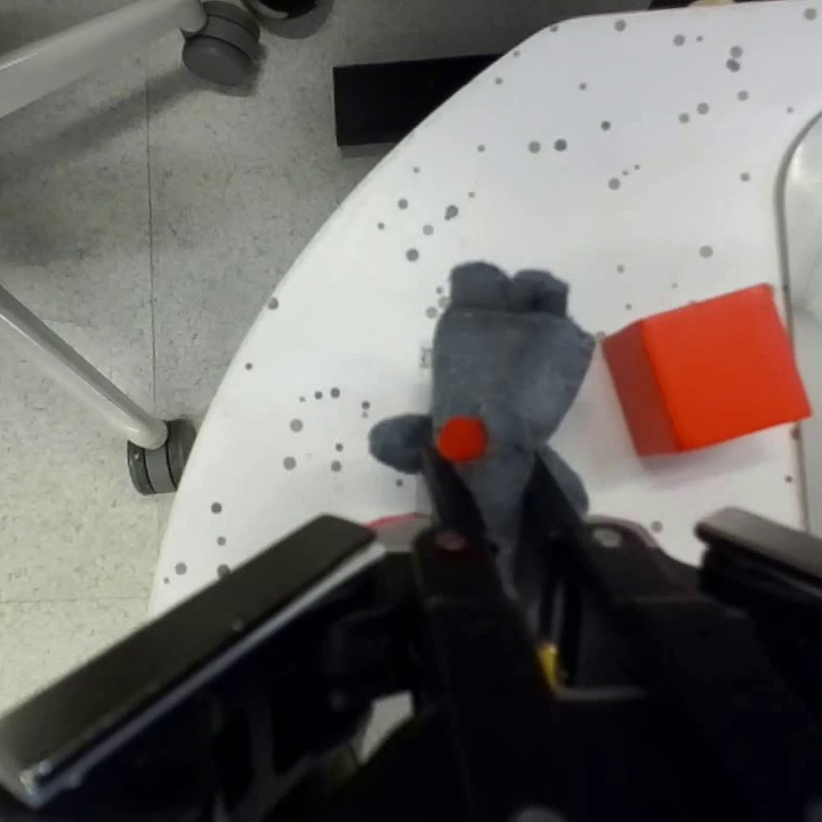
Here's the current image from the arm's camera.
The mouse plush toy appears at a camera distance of 16.2cm.
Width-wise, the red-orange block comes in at 3.7cm.
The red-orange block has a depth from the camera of 17.1cm.
